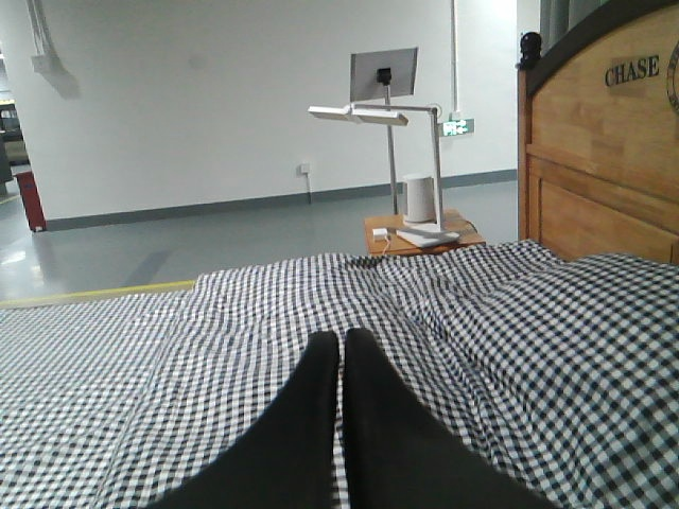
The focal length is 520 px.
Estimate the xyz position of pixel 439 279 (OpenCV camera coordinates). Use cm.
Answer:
(25.5, 10.4, 133.5)

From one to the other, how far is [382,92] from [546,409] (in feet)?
6.097

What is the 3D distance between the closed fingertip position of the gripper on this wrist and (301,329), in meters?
0.962

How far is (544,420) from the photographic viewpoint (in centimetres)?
74.5

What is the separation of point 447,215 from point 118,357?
1.300 meters

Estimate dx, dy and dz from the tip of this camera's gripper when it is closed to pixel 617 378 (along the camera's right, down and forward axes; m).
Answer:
(0.364, 0.153, 0.570)

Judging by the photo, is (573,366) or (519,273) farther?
(519,273)

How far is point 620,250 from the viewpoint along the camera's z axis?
43.54 inches

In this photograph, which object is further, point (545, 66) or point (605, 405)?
point (545, 66)

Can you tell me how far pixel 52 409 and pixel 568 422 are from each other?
36.47 inches

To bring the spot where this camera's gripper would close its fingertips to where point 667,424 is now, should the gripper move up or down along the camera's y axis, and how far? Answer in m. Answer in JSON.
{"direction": "down", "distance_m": 0.187}

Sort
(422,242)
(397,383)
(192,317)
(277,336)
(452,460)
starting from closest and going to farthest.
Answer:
(452,460) → (397,383) → (277,336) → (192,317) → (422,242)

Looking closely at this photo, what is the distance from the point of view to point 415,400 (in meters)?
0.084

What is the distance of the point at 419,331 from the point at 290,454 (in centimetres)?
105.0

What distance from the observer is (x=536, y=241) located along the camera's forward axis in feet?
5.179

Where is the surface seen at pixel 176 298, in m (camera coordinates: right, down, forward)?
(-0.475, 0.173, 1.515)

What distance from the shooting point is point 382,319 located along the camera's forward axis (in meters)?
1.065

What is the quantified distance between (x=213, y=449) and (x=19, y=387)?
63.4 centimetres

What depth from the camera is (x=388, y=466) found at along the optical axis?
6.6 cm

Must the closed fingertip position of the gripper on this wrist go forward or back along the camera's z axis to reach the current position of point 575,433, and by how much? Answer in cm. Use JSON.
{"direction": "forward", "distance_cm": 56.9}

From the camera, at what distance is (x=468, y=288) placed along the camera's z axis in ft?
4.217

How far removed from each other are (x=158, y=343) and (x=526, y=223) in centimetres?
111.4

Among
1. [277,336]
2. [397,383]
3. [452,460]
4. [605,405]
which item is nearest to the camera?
[452,460]

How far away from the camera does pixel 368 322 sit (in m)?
1.047

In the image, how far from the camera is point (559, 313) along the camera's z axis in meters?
0.852

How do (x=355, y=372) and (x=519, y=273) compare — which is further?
(x=519, y=273)

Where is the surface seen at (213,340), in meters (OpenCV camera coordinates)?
(-0.266, 0.214, 1.096)
